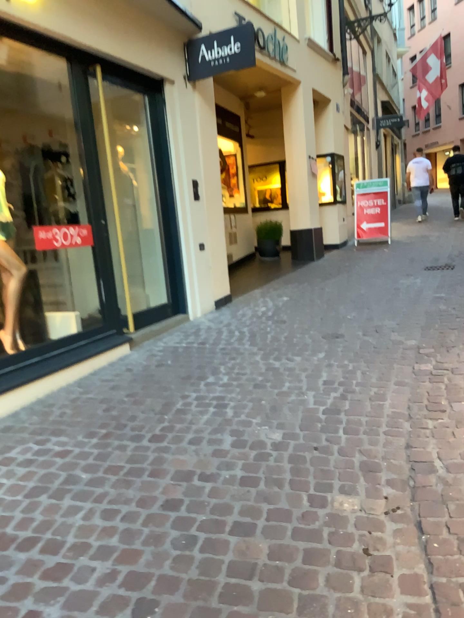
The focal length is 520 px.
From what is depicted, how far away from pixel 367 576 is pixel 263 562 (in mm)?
340

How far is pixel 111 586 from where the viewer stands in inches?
65.2

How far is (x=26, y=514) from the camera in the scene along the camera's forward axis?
2109mm

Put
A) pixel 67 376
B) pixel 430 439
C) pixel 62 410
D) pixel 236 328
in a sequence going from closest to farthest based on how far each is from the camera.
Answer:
1. pixel 430 439
2. pixel 62 410
3. pixel 67 376
4. pixel 236 328

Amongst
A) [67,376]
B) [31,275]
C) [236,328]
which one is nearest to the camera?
[67,376]

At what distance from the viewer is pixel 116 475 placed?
2365 mm

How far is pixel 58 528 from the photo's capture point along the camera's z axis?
6.57ft

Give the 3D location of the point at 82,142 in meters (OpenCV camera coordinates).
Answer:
(-1.19, -1.28, 4.11)

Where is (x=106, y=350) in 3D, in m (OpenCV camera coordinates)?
(-0.95, 0.36, 3.91)

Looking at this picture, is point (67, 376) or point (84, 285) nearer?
point (67, 376)

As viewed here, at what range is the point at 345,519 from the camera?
6.36 ft

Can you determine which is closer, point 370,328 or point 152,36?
point 370,328

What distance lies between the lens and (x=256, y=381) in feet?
11.0

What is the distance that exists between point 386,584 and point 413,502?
476mm

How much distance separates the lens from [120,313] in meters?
4.25

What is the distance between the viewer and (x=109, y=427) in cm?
288

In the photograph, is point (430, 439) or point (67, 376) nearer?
point (430, 439)

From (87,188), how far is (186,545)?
3.07m

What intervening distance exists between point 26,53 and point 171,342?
2381mm

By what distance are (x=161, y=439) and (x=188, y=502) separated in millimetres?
607

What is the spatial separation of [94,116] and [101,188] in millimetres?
570

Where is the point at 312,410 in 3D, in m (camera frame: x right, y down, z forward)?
(0.45, 0.61, 2.88)

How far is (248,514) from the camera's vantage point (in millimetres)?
2016
